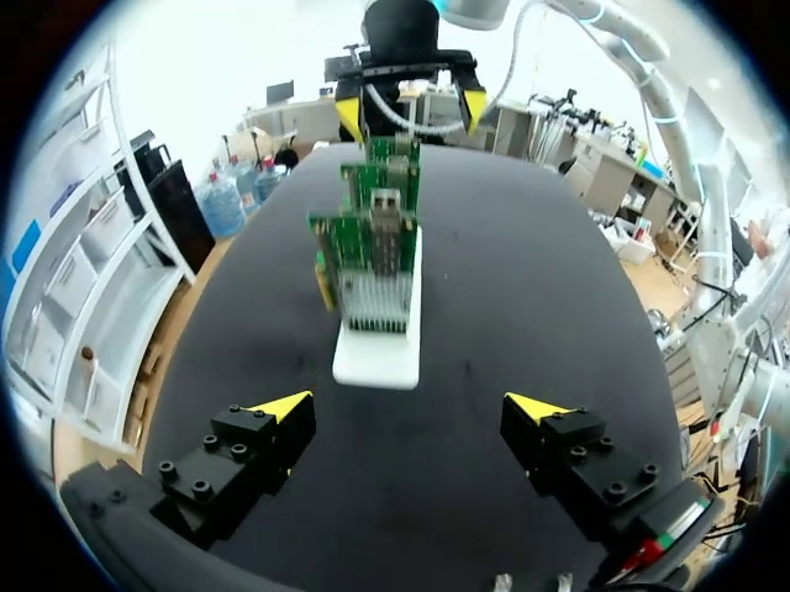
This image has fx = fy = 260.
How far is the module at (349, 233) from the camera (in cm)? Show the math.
True size ~ 6.0 cm
Edge pixels: (313, 232), (416, 235)
Apparent size = sqrt((416 - 313)**2 + (235 - 232)**2) = 103 px
Distance = focal length * true size / apparent size = 260 * 6.0 / 103 = 15.1 cm
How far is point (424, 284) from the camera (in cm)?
30.6
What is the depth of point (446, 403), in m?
0.220
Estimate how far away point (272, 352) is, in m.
0.241
